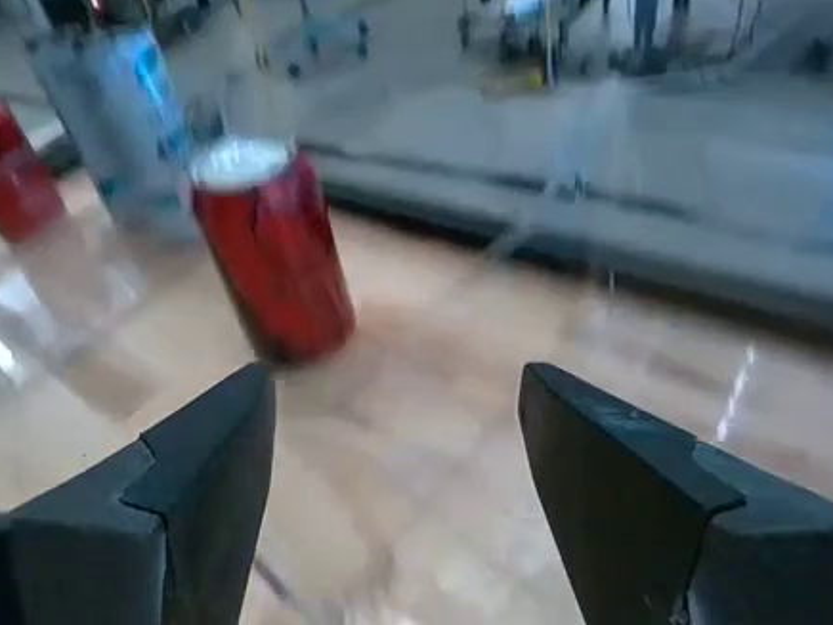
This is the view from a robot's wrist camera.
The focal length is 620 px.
- To guard the silver can @ <104, 77> against a sideways collision with the red can @ <260, 207>, on which side of the silver can @ <104, 77> should a bumper go, right or left? Return JSON.
- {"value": "right"}
- Suppose the gripper grabbed at its current spot and missed the red can @ <260, 207>; from the camera's view, was the miss to the right or left of the red can @ <260, 207>? Return JSON.
- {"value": "right"}
- If a gradient fades the image to black at its bottom edge, which of the silver can @ <104, 77> or the red can @ <260, 207> would be dimmed more? Return JSON.
- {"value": "the red can"}
